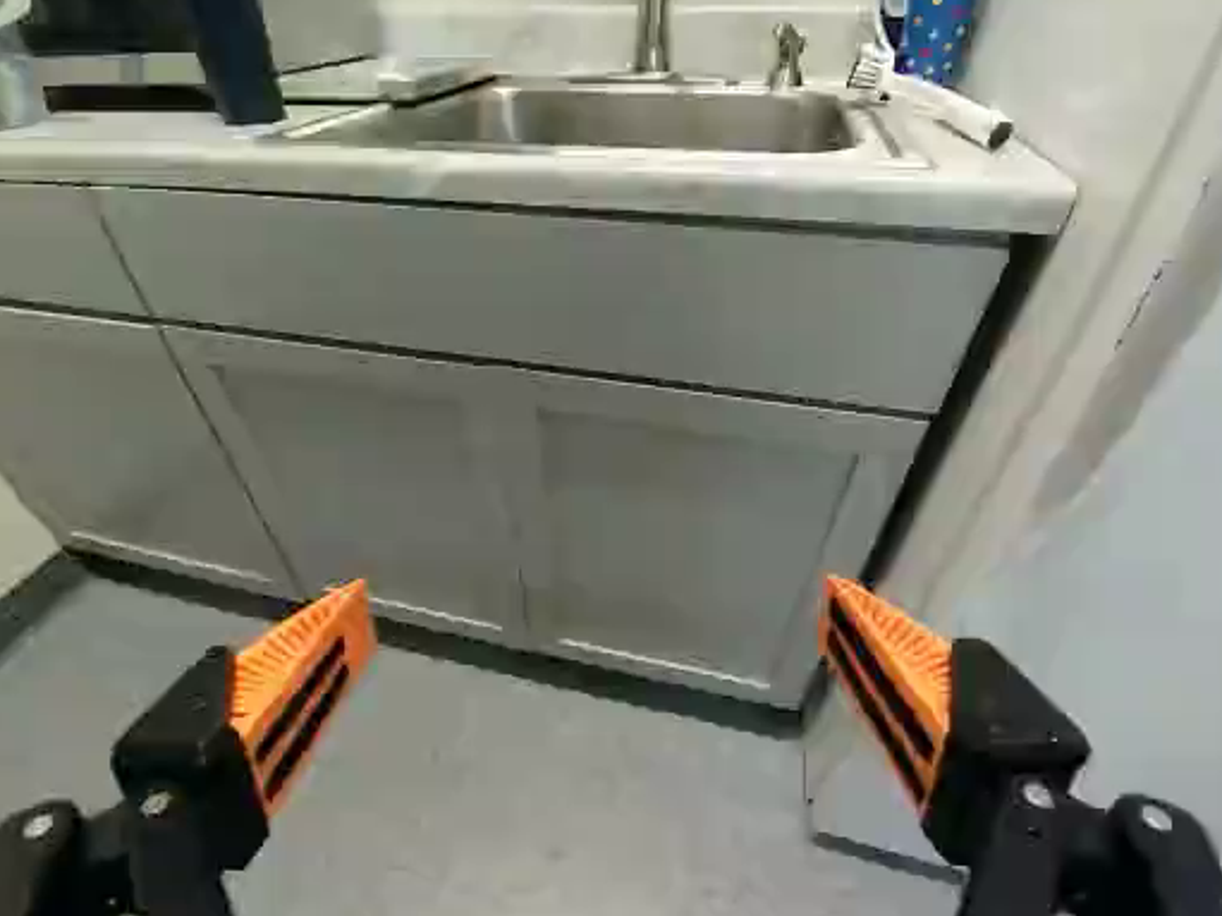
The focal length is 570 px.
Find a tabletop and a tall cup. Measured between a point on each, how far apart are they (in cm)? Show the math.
Tabletop: pixel (594, 180), depth ≈ 47.8 cm
Tall cup: pixel (225, 27), depth ≈ 57.8 cm
Offset in the image plane ≈ 43.6 cm
Depth offset = 57.8 − 47.8 = 10.0 cm
Straight-line distance = √(offset in the image plane² + depth offset²) = √(43.6² + 10.0²) = 44.7 cm
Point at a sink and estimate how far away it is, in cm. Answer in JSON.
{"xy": [668, 115], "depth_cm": 83.6}
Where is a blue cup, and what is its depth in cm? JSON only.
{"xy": [941, 22], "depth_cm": 68.6}
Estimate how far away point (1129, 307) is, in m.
0.334
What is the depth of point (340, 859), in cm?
82.0
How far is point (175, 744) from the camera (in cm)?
10.6
